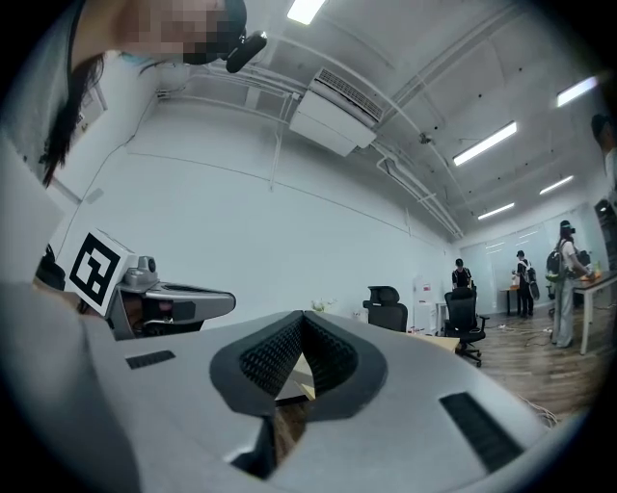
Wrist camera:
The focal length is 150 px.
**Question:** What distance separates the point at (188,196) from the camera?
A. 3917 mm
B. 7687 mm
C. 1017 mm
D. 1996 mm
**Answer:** C

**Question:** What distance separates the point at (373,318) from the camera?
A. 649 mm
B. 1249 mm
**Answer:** B

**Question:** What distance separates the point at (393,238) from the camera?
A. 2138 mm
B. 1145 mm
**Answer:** A

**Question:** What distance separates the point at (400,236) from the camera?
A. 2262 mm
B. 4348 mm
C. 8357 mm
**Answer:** A

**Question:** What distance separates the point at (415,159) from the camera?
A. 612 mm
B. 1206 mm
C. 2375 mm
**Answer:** C

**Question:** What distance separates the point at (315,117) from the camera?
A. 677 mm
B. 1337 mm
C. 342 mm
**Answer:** B

